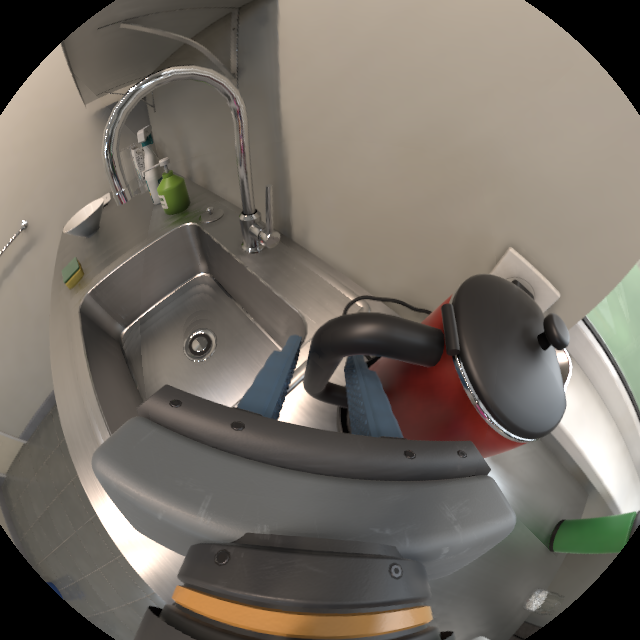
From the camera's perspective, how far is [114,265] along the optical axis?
1.297 ft

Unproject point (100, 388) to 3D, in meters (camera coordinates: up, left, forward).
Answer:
(-0.124, 0.396, 0.264)

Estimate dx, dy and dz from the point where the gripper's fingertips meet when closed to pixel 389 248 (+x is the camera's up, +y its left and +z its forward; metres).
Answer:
(0.134, -0.097, 0.104)

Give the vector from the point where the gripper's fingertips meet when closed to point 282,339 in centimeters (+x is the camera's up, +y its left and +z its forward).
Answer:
(-1.1, 8.3, 27.7)

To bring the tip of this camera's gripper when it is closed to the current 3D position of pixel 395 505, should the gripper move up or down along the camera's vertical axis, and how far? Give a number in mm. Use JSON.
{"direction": "down", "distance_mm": 18}

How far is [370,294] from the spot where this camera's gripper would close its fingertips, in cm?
22.2

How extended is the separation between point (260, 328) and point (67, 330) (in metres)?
0.497

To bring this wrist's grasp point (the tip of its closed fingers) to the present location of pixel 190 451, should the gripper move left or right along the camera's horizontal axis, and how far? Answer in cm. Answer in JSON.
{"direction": "left", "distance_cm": 3.8}

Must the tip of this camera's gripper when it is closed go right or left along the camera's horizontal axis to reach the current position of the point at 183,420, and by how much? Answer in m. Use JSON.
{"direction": "left", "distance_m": 0.046}

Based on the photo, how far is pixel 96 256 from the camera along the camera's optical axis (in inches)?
16.39

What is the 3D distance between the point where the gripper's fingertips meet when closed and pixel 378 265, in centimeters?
20.2

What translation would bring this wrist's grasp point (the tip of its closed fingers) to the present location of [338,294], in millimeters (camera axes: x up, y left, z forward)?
(74, -28, 181)

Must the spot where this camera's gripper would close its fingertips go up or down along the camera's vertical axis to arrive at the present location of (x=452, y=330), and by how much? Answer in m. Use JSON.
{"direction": "up", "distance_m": 0.025}

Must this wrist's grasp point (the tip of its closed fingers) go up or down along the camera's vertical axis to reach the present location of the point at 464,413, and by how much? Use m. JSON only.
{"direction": "down", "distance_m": 0.018}

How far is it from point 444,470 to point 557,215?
247 mm

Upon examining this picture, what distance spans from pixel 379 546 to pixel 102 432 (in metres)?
0.418

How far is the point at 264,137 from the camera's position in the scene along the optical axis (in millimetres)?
316

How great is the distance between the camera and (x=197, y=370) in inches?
18.17

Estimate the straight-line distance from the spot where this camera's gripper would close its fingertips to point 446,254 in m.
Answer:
0.196

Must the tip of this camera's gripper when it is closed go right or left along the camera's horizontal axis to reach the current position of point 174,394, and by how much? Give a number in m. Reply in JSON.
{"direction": "left", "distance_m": 0.056}
